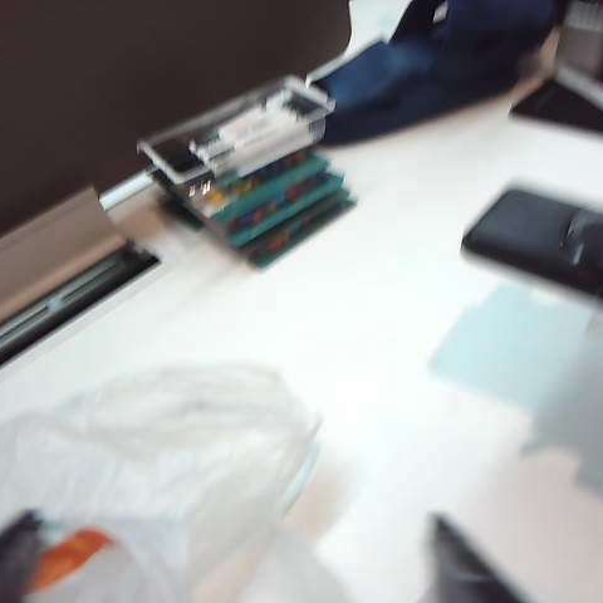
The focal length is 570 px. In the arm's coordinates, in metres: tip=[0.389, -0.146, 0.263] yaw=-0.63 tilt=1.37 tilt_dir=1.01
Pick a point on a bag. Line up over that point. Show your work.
Bag: pixel (165, 466)
Spot straight below the gripper: below the image
Error right in the image ≈ -0.132 m
Error up in the image ≈ 0.157 m
Image right, in the arm's axes = (cos(yaw), sin(yaw)) = (cos(-0.63), sin(-0.63)) = (0.808, -0.589)
Image up, in the arm's axes = (-sin(yaw), cos(yaw)) = (0.589, 0.808)
Move = error right · image right + error up · image up = -0.132 · (0.808, -0.589) + 0.157 · (0.589, 0.808) = (-0.014, 0.205) m
New position = tip + move = (0.389, -0.146) + (-0.014, 0.205) = (0.375, 0.059) m
Length of the move = √((-0.014)² + 0.205²) = 0.205 m
Lined up before the move (within 0.02 m)? 0.205 ≥ 0.02, so no
